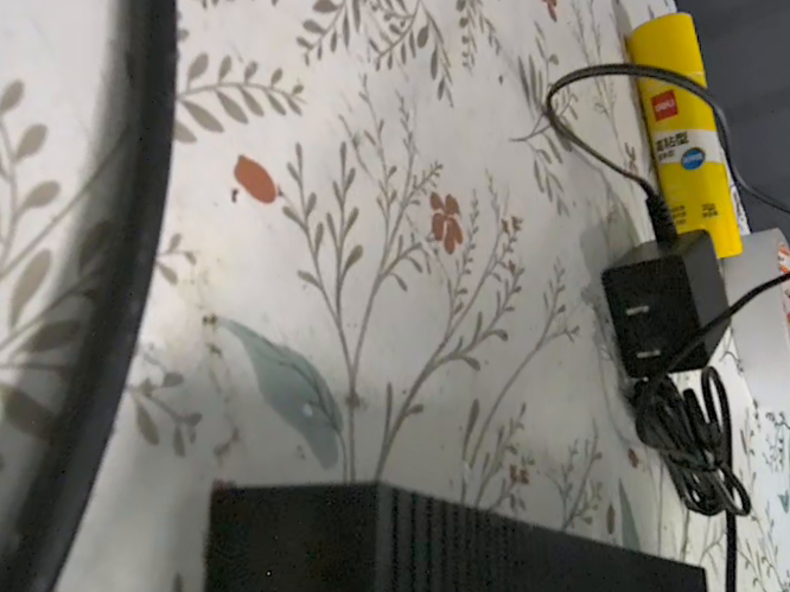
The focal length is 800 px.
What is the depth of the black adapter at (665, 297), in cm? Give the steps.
Real span ≈ 3.8 cm
Opposite edges: (653, 241), (682, 367)
Span in pixels = √((682 − 653)² + (367 − 241)²) = 129 px
Depth = focal length × real span / span in pixels = 800 × 3.8 / 129 = 23.6 cm
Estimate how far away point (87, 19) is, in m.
0.110
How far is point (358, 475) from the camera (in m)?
0.139
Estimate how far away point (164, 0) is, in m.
0.115
